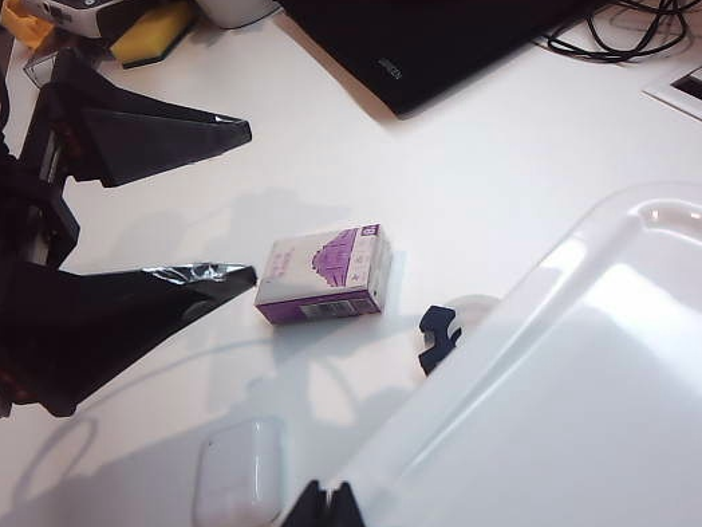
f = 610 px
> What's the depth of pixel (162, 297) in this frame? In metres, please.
0.226 metres
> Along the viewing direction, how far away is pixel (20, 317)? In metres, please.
0.202 metres
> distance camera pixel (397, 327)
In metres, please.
0.344 metres
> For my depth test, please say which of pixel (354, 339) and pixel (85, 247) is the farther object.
pixel (85, 247)
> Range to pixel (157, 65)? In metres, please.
0.785 metres
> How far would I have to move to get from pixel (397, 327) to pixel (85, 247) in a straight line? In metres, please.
0.325 metres
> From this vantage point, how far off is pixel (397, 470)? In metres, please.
0.280 metres
